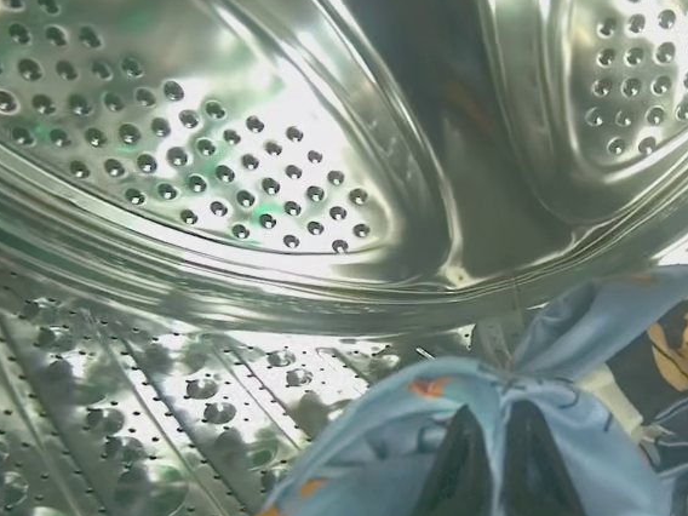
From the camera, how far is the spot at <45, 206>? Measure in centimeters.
32.7 centimeters
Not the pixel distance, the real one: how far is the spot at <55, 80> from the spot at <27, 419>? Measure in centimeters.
14.6 centimeters
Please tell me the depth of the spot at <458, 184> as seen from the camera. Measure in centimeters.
29.7 centimeters
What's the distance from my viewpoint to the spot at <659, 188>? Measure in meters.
0.299 meters
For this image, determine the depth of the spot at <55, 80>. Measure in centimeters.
28.7 centimeters
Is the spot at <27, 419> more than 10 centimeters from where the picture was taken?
yes
